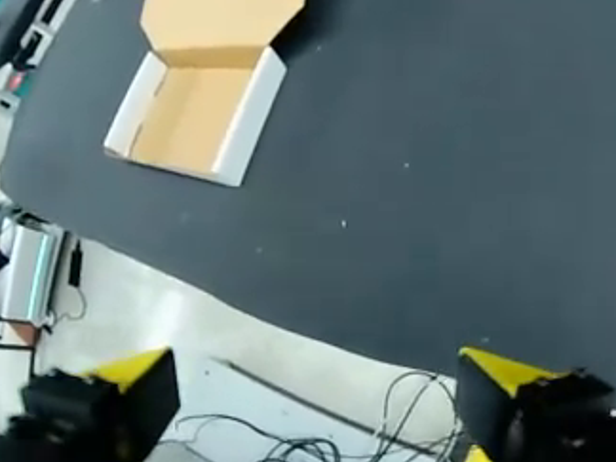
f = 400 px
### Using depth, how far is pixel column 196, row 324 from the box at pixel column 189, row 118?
99.7 cm

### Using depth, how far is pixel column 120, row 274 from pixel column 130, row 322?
20.9 cm

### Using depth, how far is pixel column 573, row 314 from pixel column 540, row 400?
24.3 cm

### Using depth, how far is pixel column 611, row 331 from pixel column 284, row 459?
96.2 cm

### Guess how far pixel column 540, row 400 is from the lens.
6.8 cm

